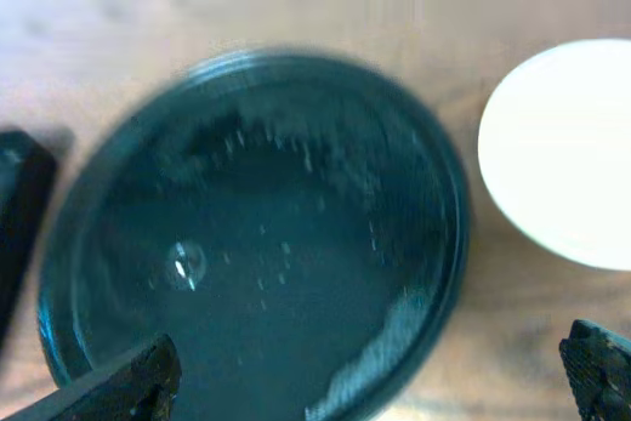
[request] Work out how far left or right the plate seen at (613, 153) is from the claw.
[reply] right by 20.1 centimeters
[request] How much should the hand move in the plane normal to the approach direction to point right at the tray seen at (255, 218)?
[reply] left by 9.2 centimeters and down by 7.1 centimeters
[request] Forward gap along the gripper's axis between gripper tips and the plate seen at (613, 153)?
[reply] 23.6 centimeters
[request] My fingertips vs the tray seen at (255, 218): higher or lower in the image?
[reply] lower
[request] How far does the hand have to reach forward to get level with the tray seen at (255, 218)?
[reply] 23.6 centimeters
